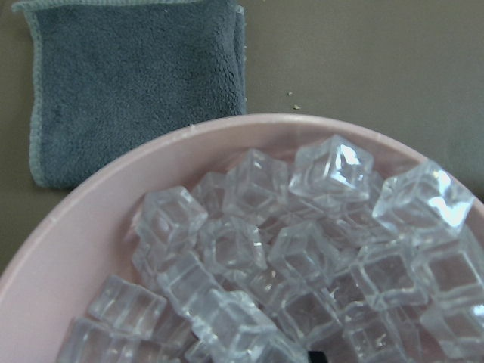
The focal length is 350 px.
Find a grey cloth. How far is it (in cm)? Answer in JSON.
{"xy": [128, 71], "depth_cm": 21.4}
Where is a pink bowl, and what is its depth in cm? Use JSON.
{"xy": [78, 246], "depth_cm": 13.6}
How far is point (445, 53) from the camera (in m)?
0.255
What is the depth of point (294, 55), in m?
0.241
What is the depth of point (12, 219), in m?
0.202
